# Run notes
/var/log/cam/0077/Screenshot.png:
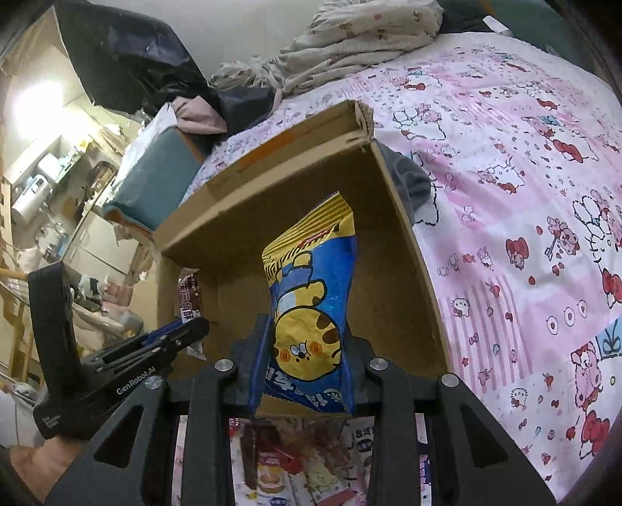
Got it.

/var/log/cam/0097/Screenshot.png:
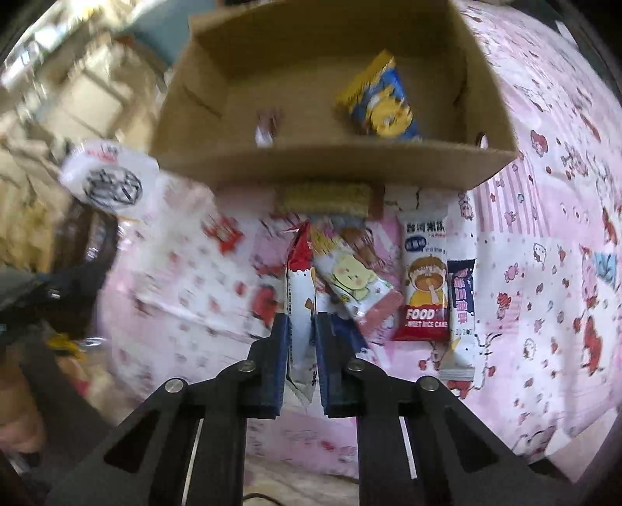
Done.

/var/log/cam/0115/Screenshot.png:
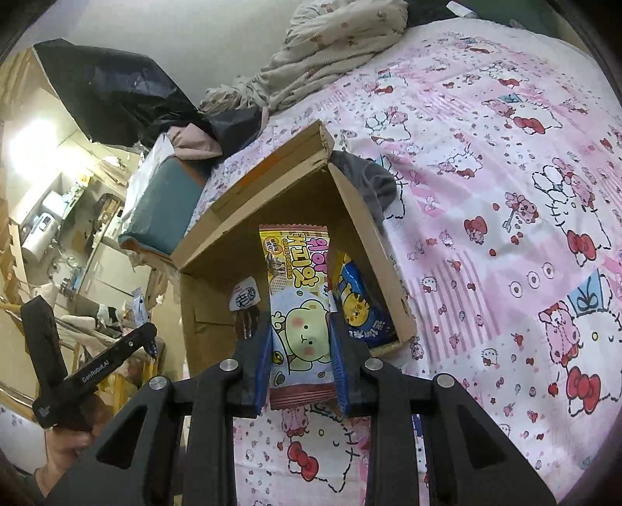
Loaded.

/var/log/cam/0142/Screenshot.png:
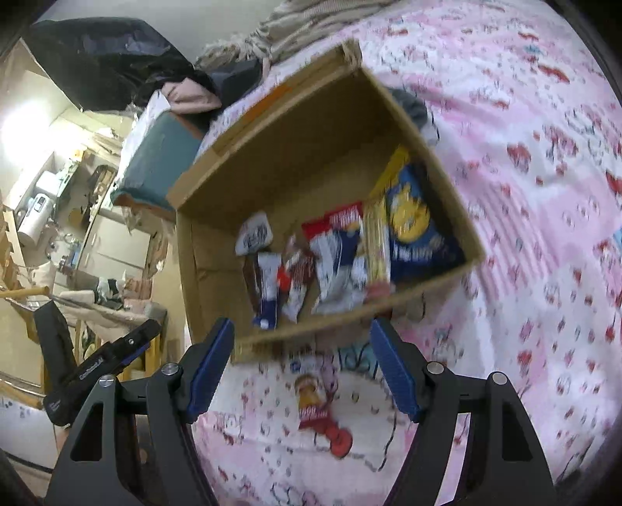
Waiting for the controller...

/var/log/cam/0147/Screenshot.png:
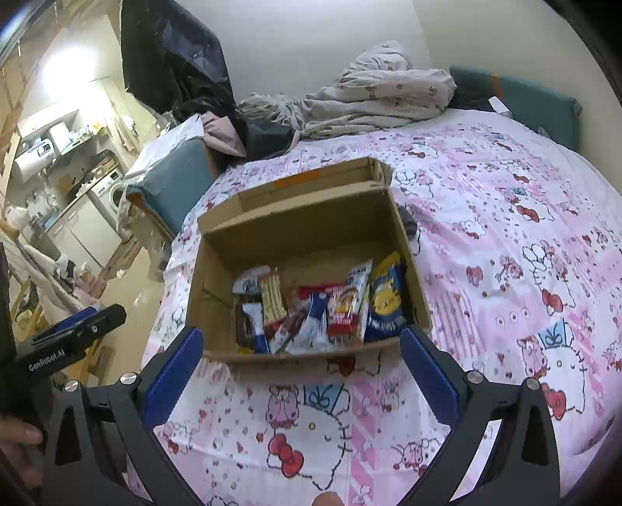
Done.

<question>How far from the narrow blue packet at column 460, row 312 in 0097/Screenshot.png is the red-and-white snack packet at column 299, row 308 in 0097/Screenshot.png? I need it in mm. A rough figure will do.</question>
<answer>Roughly 112 millimeters in a straight line.</answer>
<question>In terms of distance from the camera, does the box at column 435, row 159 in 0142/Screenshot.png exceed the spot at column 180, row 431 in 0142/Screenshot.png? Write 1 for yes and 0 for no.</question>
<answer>1</answer>
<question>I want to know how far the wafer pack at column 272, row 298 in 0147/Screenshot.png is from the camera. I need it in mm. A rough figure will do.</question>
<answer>Roughly 348 millimeters from the viewpoint.</answer>
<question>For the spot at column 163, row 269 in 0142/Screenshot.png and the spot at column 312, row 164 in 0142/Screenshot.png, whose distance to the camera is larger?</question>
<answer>The spot at column 163, row 269 in 0142/Screenshot.png is farther.</answer>
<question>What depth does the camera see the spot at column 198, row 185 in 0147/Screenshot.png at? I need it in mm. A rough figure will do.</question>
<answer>That's 796 millimeters.</answer>
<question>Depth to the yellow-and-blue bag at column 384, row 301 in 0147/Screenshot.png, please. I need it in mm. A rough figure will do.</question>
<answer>About 270 millimeters from the camera.</answer>
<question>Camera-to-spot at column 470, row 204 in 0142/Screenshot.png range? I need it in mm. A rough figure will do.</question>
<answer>Its depth is about 188 millimeters.</answer>
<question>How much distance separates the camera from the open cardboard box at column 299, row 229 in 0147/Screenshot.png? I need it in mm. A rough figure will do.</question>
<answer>Its depth is about 347 millimeters.</answer>
